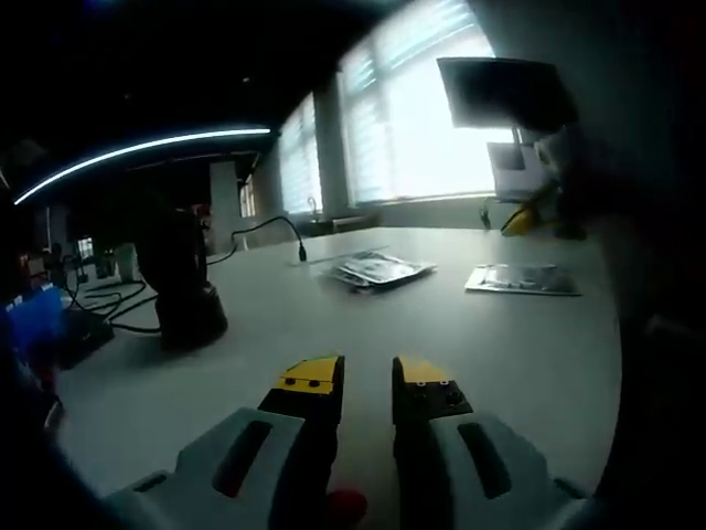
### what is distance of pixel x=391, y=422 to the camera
Roughly 11.1 cm

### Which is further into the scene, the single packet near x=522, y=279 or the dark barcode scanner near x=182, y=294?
The single packet

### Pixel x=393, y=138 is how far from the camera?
Roughly 178.0 cm

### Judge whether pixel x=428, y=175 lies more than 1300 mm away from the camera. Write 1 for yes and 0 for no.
1

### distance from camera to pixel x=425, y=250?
Roughly 62.1 cm

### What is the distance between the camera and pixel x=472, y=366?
Roughly 14.7 cm

